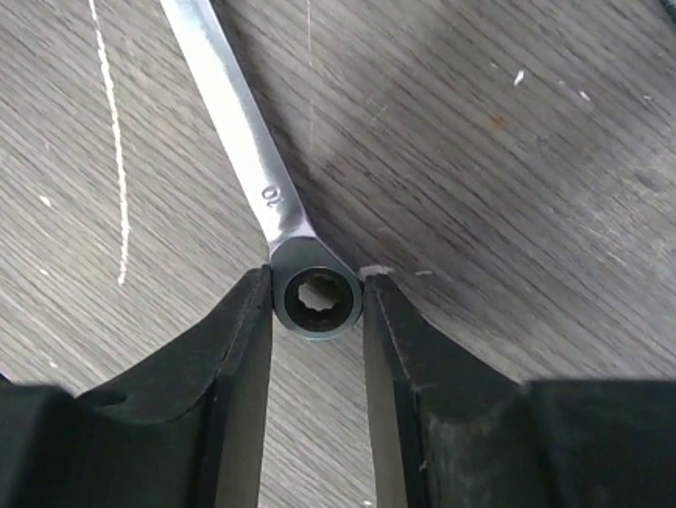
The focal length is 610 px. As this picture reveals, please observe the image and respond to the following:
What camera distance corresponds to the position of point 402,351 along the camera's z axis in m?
0.095

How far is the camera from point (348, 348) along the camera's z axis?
0.161 metres

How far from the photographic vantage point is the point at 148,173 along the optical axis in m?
0.155

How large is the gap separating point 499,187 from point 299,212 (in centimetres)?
4.5

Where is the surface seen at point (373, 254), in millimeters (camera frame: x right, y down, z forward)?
(8, 0, 148)

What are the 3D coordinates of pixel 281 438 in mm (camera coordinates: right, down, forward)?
(-16, 53, 179)

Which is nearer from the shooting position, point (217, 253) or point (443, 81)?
point (443, 81)

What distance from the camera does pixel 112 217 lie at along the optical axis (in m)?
0.164

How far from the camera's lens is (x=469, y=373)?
0.086 meters

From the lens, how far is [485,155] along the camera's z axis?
0.433 feet

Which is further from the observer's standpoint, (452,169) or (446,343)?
(452,169)

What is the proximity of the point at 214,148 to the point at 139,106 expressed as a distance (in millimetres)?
22

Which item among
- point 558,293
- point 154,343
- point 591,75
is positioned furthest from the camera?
point 154,343

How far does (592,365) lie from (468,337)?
29 millimetres

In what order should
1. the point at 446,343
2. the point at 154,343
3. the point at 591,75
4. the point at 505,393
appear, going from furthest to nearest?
the point at 154,343 → the point at 591,75 → the point at 446,343 → the point at 505,393

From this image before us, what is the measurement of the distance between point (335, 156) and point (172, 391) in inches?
3.04

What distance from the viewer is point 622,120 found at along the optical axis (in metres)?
0.122

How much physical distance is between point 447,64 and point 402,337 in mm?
60

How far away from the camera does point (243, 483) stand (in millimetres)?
97

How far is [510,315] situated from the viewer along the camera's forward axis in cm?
14.6

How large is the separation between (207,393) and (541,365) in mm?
96

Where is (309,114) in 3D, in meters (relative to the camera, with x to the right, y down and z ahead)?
(-0.007, -0.032, 0.138)

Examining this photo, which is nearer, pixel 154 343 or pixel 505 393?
pixel 505 393
